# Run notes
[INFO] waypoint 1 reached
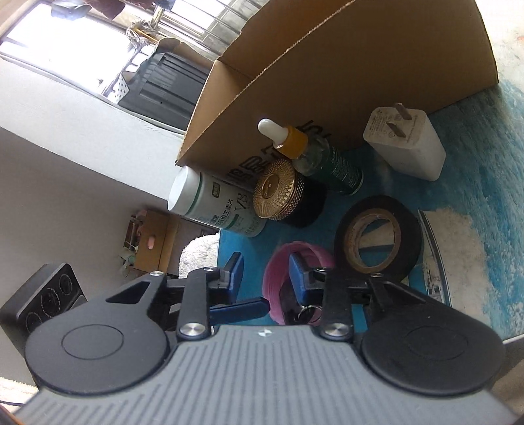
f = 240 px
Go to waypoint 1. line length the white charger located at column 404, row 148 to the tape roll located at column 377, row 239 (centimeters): 7.3
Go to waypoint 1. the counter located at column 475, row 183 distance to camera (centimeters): 11.3
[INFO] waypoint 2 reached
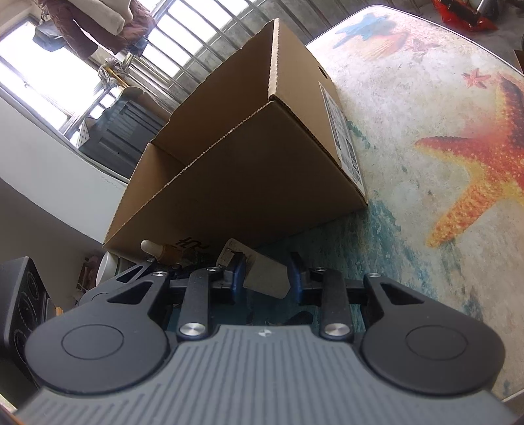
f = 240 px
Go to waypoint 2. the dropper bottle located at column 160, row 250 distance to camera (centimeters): 19.5
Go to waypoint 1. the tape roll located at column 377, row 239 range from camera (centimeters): 16.4
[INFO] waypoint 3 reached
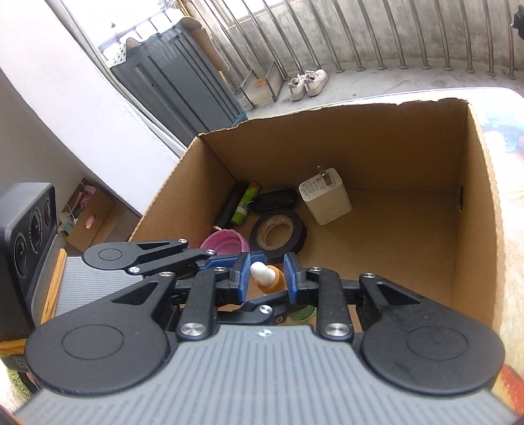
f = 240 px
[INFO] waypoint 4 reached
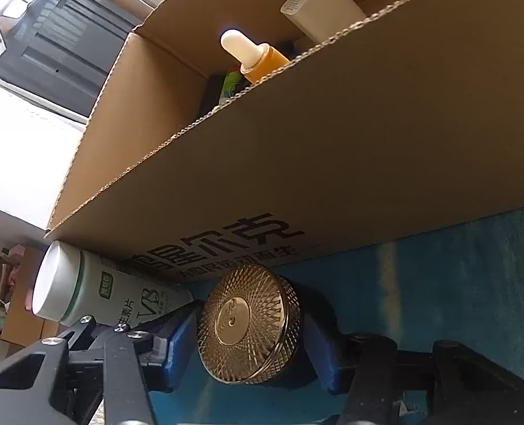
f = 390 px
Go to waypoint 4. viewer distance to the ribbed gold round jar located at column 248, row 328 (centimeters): 13.5
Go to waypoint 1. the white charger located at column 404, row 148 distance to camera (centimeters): 11.9
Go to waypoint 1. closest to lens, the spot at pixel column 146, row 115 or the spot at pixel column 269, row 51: spot at pixel column 269, row 51
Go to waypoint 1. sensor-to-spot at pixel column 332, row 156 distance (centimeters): 16.7
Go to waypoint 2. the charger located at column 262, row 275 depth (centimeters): 15.1
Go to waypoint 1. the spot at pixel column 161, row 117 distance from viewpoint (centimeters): 105.6
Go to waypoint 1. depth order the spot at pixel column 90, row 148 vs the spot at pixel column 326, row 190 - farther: spot at pixel column 90, row 148
